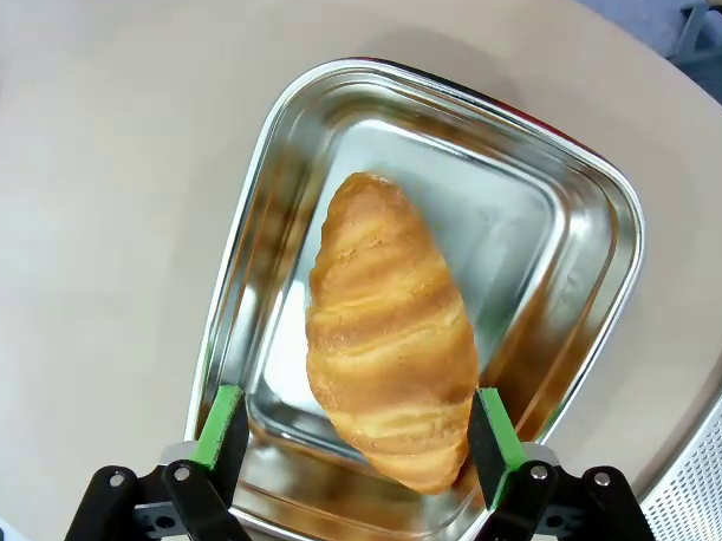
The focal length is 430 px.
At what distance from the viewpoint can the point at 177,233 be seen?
0.623ft

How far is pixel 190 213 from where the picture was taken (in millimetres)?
187

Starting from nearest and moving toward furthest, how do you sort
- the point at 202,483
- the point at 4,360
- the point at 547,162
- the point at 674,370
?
the point at 202,483 < the point at 547,162 < the point at 674,370 < the point at 4,360

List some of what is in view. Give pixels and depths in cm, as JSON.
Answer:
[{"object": "shiny steel tray", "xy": [572, 221], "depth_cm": 16.2}, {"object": "bread", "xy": [389, 345], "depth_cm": 14.6}]

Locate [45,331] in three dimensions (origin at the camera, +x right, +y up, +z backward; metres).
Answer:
(-0.199, -0.038, -0.216)

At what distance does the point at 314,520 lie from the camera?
172 mm

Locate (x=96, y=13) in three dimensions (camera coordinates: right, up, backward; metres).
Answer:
(-0.137, 0.134, -0.162)

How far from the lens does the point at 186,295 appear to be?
0.651ft

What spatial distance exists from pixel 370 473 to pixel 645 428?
0.16m

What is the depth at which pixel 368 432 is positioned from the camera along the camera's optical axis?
0.508 ft

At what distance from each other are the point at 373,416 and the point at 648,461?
0.19 m

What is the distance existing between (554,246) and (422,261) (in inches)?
2.51

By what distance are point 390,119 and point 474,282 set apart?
77 mm

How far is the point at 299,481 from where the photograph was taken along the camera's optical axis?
0.19m

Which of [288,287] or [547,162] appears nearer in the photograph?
[547,162]

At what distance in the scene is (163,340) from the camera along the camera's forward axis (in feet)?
0.68

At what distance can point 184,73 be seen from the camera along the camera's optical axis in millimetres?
169

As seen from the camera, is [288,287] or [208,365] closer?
[208,365]
